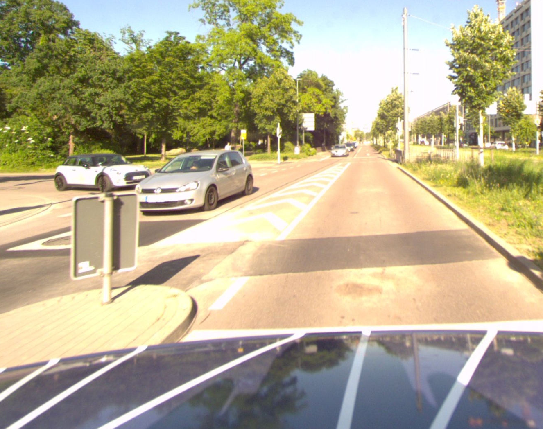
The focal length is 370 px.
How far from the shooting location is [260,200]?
1186 cm

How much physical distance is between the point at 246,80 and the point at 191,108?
1159 cm

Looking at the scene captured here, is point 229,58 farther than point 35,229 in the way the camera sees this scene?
Yes

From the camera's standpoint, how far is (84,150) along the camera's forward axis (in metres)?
33.1

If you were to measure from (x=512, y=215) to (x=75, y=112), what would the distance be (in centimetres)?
3095

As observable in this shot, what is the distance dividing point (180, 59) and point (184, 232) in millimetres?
30728

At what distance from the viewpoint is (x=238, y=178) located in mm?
11463

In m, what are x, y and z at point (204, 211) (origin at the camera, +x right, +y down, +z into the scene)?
(-1.46, -0.13, 9.67)

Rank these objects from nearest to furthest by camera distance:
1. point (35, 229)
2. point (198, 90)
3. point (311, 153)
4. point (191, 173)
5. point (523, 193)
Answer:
point (523, 193) < point (35, 229) < point (191, 173) < point (198, 90) < point (311, 153)

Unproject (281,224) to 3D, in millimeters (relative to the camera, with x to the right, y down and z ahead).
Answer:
(276, 206, 8171)

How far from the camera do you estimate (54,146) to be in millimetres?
33038

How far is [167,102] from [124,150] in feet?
37.7

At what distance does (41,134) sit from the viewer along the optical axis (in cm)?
3217

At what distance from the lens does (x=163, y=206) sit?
928 centimetres

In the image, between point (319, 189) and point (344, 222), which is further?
point (319, 189)

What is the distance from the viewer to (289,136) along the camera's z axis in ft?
151

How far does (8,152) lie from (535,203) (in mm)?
34175

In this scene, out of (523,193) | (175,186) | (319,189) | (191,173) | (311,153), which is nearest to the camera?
(523,193)

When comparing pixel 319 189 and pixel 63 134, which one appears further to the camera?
pixel 63 134

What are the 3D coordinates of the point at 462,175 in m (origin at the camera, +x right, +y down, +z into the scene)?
(5.82, -1.05, 10.39)

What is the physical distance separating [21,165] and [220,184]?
1033 inches

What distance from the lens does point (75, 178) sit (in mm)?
16354

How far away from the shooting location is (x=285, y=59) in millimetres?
45222
